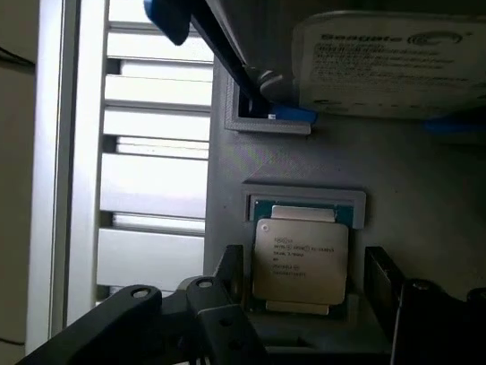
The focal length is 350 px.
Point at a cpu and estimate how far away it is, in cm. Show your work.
Location: (299, 262)
Endpoints: (252, 259), (347, 265)
Size in pixels = sqrt((347 - 252)**2 + (265 - 259)**2) = 95 px
Physical size ~ 4.2 cm
Depth = focal length * physical size / size in pixels = 350 * 4.2 / 95 = 15.5 cm
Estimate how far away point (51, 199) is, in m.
0.178
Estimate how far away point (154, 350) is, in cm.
9.3
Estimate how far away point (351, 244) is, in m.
0.167
